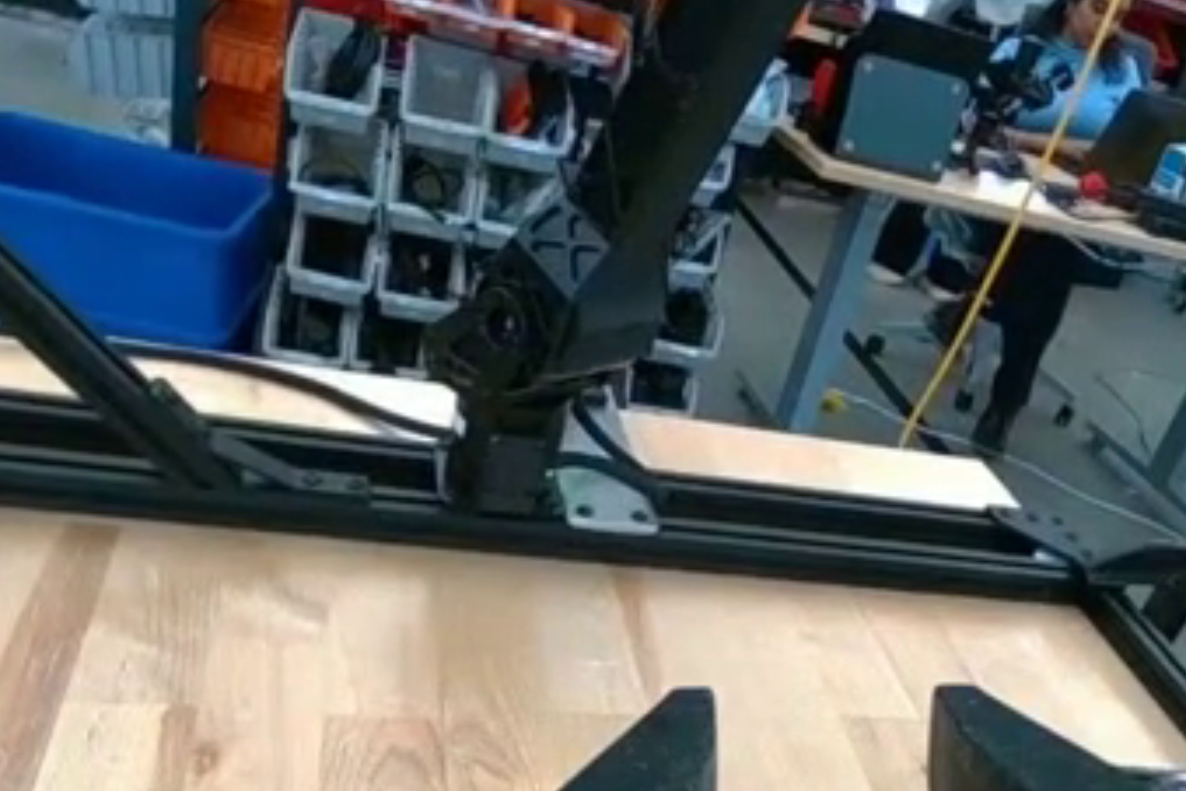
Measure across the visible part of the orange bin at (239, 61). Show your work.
Actual size ≈ 17.0 cm
Edge pixels: (239, 87), (248, 0)
Size in the image = √((248 − 239)² + (87 − 0)²) = 87 px
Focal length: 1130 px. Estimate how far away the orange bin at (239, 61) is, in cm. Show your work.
Distance = focal length × actual size ÷ size in the image = 1130 × 17.0 ÷ 87 = 220.8 cm
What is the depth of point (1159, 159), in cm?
270.1
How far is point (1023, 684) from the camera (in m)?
0.608
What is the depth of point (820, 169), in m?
2.111
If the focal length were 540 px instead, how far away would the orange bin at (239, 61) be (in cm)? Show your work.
Distance = focal length × actual size ÷ size in the image = 540 × 17.0 ÷ 87 = 105.5 cm
